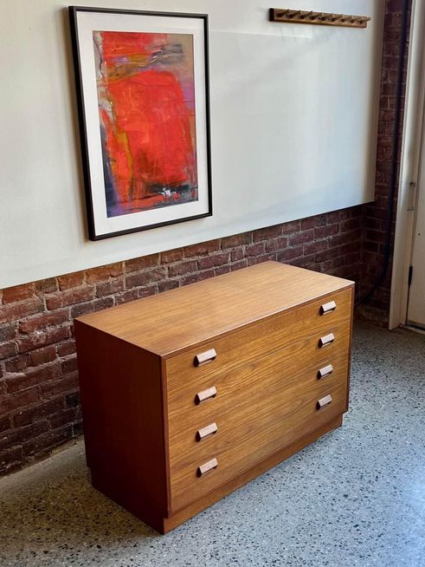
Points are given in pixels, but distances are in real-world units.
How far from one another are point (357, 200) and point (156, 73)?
1.70m

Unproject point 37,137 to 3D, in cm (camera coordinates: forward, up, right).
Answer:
(235, 55, -65)

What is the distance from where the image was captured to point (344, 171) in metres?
3.67

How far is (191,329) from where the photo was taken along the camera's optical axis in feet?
7.42

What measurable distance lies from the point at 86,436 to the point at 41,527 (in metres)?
0.36

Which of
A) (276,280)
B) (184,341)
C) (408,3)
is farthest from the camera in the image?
(408,3)

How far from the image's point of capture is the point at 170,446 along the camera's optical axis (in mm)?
2156

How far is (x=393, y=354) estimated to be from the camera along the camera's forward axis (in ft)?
12.1

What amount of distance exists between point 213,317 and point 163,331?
0.73ft

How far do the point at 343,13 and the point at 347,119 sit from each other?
566mm

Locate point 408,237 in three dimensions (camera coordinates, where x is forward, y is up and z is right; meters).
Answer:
(3.94, 0.29, 1.26)

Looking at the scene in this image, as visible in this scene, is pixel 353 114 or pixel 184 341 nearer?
pixel 184 341

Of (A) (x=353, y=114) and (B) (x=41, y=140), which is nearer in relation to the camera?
(B) (x=41, y=140)

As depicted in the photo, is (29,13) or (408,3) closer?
(29,13)

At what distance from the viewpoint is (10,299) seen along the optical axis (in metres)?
2.47

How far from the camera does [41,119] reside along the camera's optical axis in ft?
7.72

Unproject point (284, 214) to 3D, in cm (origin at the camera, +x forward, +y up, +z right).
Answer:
(340, 38, 40)

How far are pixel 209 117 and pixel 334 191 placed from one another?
3.60 feet

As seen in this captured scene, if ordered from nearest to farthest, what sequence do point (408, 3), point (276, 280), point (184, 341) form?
point (184, 341) → point (276, 280) → point (408, 3)

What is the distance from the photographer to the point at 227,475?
2.41 meters

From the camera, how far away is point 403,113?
3660mm

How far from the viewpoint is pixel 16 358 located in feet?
8.37

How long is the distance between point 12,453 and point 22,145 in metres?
1.27
